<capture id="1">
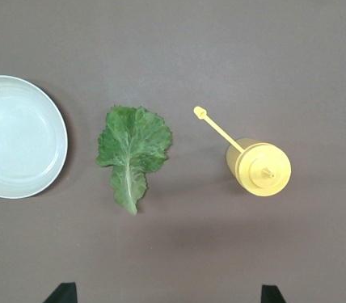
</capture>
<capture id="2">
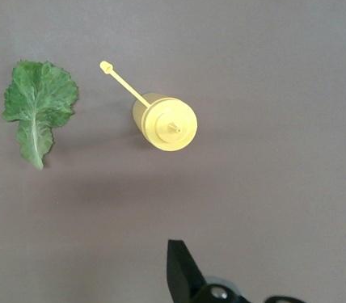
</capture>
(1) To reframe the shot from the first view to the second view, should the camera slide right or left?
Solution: right
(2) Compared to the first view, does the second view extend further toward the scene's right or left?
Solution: right
